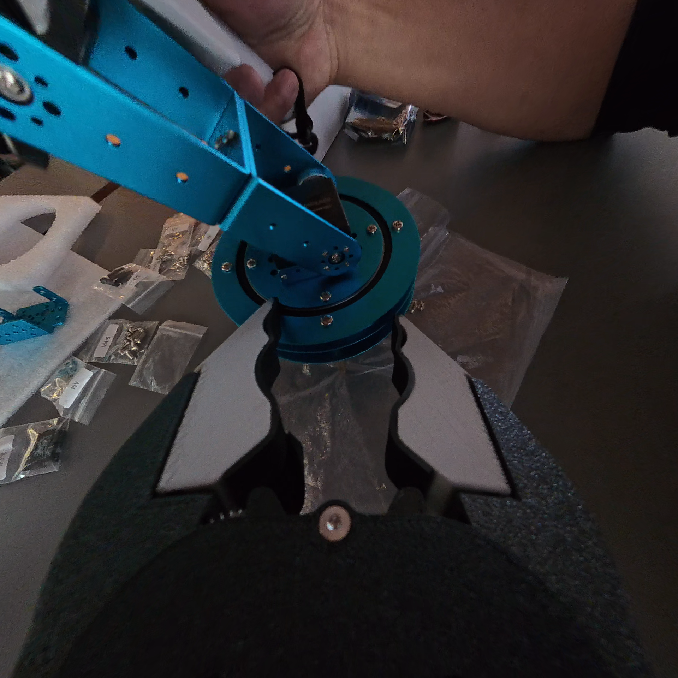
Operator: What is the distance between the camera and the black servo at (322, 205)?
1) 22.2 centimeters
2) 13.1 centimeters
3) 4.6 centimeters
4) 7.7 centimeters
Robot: 2
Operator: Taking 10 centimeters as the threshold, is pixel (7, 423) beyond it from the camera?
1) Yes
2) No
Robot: 1
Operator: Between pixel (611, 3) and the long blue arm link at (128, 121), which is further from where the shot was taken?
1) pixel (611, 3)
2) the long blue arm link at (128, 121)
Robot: 1
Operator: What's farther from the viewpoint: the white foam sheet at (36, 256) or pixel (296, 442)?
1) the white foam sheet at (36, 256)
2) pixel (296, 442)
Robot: 1
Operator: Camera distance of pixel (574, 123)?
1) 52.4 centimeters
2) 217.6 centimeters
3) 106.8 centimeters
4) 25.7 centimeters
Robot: 4
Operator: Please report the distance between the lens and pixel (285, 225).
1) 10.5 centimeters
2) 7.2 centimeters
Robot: 1
